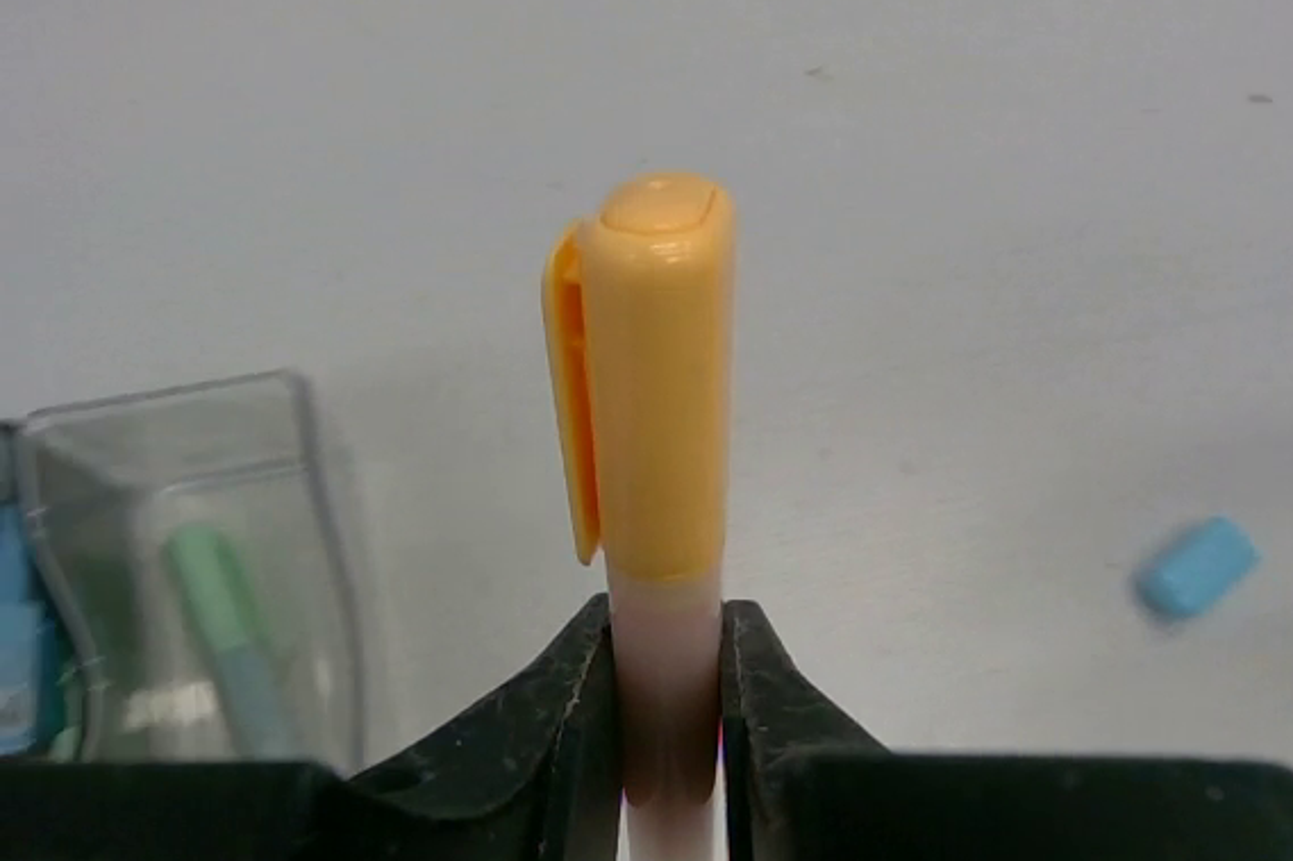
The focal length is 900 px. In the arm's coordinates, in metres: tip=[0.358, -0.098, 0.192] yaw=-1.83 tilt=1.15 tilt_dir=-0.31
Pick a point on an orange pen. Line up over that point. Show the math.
Orange pen: at (655, 421)
Going straight down, the gripper lands at: (677, 617)
Error right in the image ≈ -0.006 m
Error up in the image ≈ 0.010 m
Image right, in the arm's axes = (cos(yaw), sin(yaw)) = (cos(-1.83), sin(-1.83)) = (-0.256, -0.967)
Image up, in the arm's axes = (-sin(yaw), cos(yaw)) = (0.967, -0.256)
Move = error right · image right + error up · image up = -0.006 · (-0.256, -0.967) + 0.010 · (0.967, -0.256) = (0.011, 0.003) m
Target = tip + move = (0.358, -0.098) + (0.011, 0.003) = (0.369, -0.095) m
Distance to move = √(0.011² + 0.003²) = 0.011 m
Lined up before moving (within 0.02 m)? 0.011 < 0.02, so yes
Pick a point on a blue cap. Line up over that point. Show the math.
Blue cap: at (1194, 566)
Going straight down, the gripper lands at: (677, 617)
Error right in the image ≈ 0.204 m
Error up in the image ≈ 0.047 m
Image right, in the arm's axes = (cos(yaw), sin(yaw)) = (cos(-1.83), sin(-1.83)) = (-0.256, -0.967)
Image up, in the arm's axes = (-sin(yaw), cos(yaw)) = (0.967, -0.256)
Move = error right · image right + error up · image up = 0.204 · (-0.256, -0.967) + 0.047 · (0.967, -0.256) = (-0.007, -0.209) m
Target = tip + move = (0.358, -0.098) + (-0.007, -0.209) = (0.351, -0.307) m
Distance to move = √((-0.007)² + (-0.209)²) = 0.209 m
Lined up before moving (within 0.02 m)? 0.209 ≥ 0.02, so no
